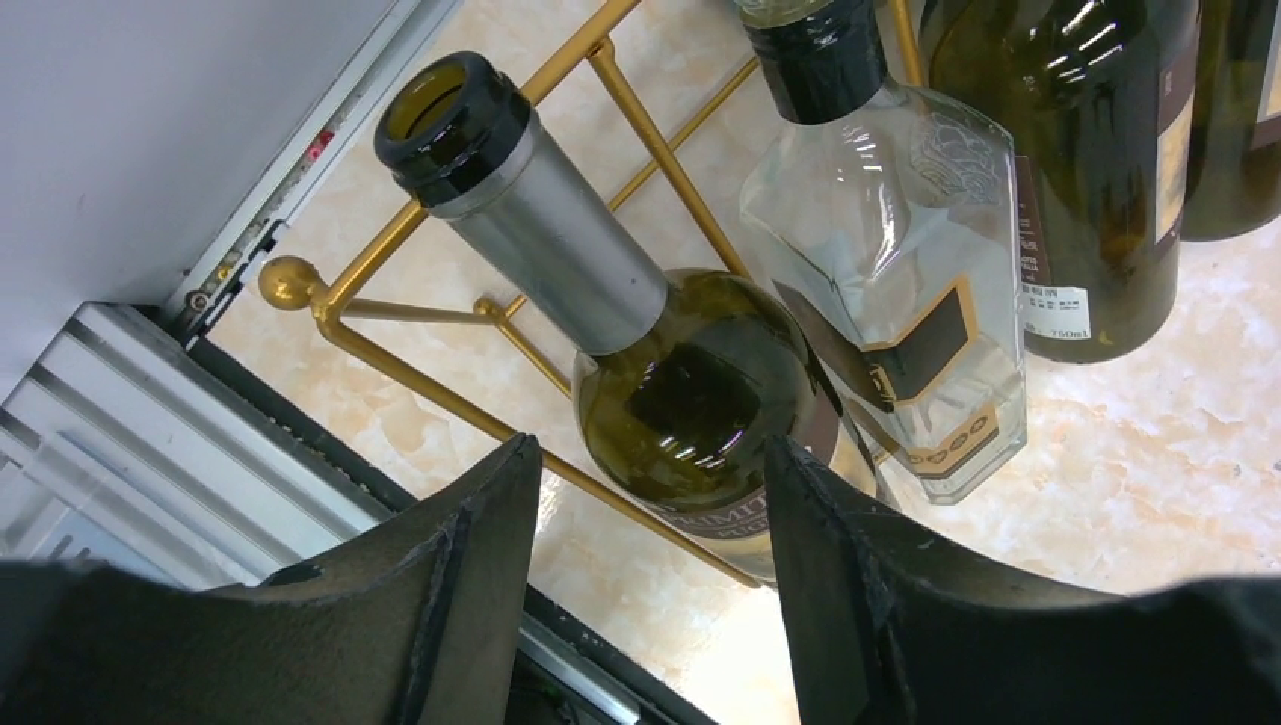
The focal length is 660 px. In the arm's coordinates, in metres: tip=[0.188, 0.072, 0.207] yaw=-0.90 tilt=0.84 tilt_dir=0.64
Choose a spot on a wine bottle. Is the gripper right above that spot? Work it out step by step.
Wine bottle: at (1074, 68)
Going straight down, the gripper lands at: (649, 439)
Offset right in the image ~ 0.123 m
Offset up in the image ~ 0.103 m
Image right, in the arm's axes = (cos(yaw), sin(yaw)) = (cos(-0.90), sin(-0.90)) = (0.622, -0.783)
Image up, in the arm's axes = (-sin(yaw), cos(yaw)) = (0.783, 0.622)
Move = offset right * image right + offset up * image up = 0.123 * (0.622, -0.783) + 0.103 * (0.783, 0.622) = (0.157, -0.032) m
New position = tip + move = (0.188, 0.072) + (0.157, -0.032) = (0.345, 0.040) m
Distance to move = sqrt(0.157**2 + (-0.032)**2) = 0.160 m
Lined up (within 0.02 m)? 0.160 >= 0.02, so no
